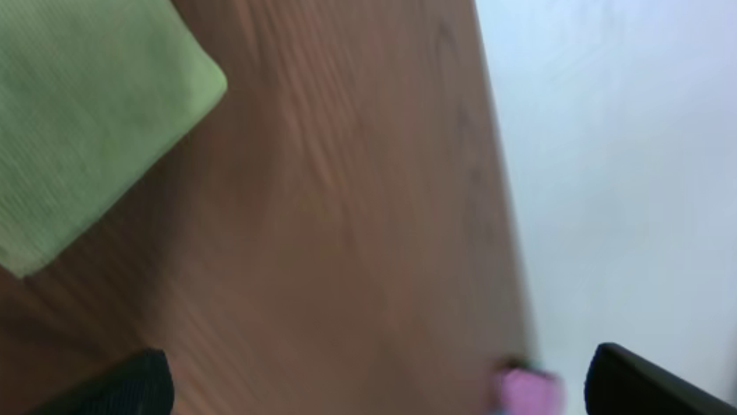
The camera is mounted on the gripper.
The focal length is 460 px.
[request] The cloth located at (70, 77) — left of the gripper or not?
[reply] yes
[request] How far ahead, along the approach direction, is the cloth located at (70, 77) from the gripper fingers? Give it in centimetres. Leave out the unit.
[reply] 11.0
